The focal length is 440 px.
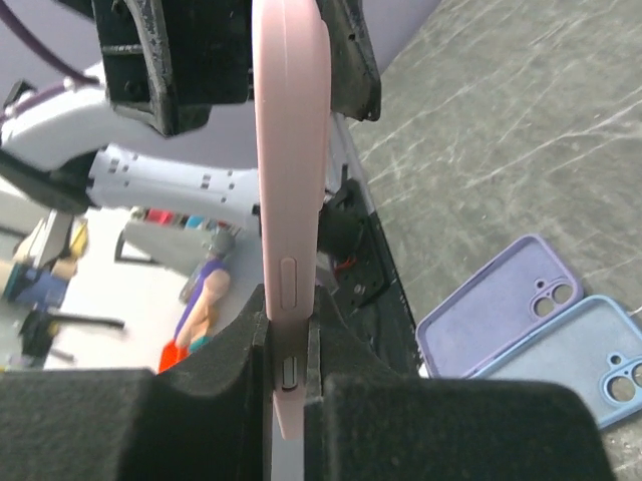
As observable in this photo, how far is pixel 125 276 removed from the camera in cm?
283.3

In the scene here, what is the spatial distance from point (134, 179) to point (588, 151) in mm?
440

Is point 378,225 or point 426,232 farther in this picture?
point 378,225

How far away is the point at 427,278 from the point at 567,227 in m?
0.147

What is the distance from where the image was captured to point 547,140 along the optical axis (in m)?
0.401

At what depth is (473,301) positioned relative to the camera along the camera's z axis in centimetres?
40.4

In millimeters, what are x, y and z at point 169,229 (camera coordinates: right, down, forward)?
(-362, -25, 1028)

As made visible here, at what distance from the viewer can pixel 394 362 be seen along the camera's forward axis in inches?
18.08

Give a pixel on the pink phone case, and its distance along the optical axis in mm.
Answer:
(290,150), 80 mm

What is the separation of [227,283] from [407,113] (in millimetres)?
488

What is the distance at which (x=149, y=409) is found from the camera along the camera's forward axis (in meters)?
0.033

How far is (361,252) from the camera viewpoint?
55.8 centimetres

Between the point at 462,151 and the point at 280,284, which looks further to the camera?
the point at 462,151

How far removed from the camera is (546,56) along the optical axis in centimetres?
43.4

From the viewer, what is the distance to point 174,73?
0.618 feet

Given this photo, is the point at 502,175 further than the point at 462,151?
No

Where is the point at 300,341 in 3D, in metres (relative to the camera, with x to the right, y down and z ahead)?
(-0.004, 0.022, 0.094)

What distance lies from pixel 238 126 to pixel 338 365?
2.422ft
